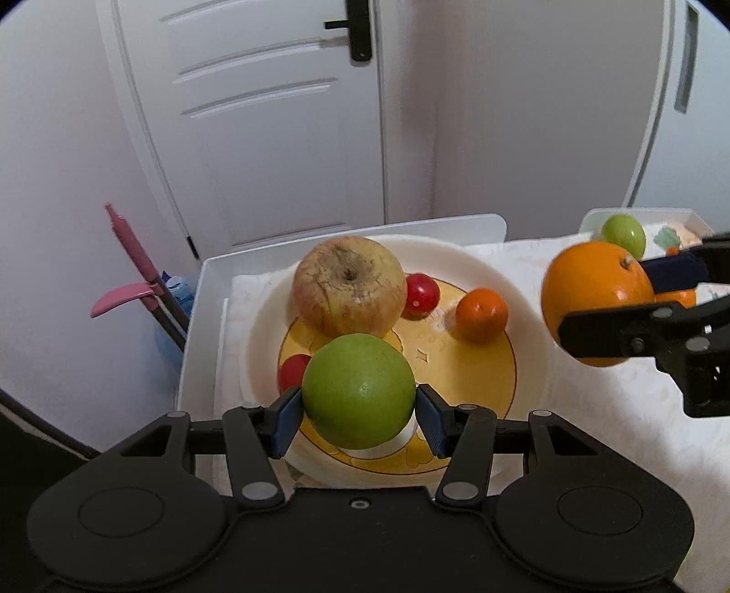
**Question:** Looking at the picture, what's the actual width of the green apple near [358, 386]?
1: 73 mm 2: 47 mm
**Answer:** 2: 47 mm

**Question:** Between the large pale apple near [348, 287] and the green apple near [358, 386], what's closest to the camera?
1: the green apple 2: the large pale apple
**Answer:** 1: the green apple

